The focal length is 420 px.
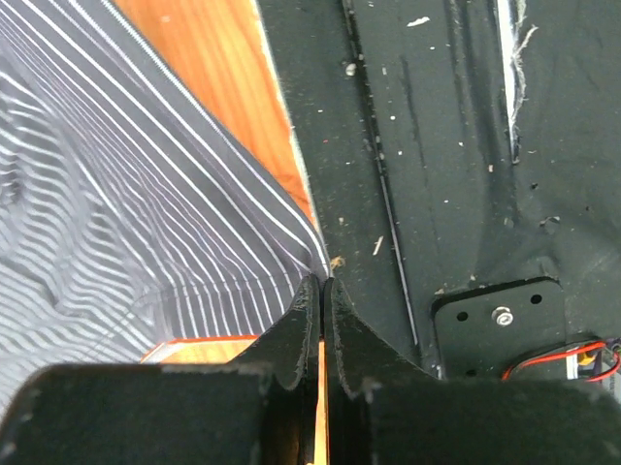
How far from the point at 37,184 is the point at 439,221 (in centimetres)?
20.1

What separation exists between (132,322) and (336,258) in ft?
0.386

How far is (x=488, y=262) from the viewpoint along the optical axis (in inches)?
8.66

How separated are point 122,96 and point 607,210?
23.8 cm

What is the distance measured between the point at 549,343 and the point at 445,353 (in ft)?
0.196

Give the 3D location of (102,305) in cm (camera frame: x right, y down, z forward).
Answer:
(-11.3, 4.0, 23.0)

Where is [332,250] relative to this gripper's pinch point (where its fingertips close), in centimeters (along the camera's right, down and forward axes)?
(0.8, -0.9, 8.6)

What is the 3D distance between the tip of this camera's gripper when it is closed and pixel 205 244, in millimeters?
86

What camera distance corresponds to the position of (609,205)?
204 millimetres

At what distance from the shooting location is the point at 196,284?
22.2 cm

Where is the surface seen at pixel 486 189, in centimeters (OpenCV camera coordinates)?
(8.8, -2.1, 20.5)

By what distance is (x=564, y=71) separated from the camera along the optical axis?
18.1cm

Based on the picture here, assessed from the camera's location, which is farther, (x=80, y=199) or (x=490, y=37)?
(x=80, y=199)

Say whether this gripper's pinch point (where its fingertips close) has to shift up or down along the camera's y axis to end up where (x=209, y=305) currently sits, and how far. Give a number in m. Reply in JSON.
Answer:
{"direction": "down", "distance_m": 0.020}

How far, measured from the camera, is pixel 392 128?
19.8cm

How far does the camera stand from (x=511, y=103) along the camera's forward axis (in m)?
0.188

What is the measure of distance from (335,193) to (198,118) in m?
0.078

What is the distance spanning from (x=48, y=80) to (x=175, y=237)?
0.089m

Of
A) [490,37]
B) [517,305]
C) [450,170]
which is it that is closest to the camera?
[490,37]

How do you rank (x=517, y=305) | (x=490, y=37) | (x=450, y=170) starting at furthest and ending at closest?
(x=517, y=305)
(x=450, y=170)
(x=490, y=37)

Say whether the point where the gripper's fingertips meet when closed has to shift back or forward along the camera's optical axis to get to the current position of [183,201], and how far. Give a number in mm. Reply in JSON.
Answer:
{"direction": "forward", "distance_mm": 55}

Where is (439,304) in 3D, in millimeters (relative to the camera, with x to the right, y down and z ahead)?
(71, 40, 229)

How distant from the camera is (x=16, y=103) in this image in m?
0.198

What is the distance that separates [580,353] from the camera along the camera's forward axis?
0.769ft

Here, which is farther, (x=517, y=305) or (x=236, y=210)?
(x=517, y=305)

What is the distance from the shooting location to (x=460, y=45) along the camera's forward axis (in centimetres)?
18.2

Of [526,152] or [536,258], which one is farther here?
[536,258]
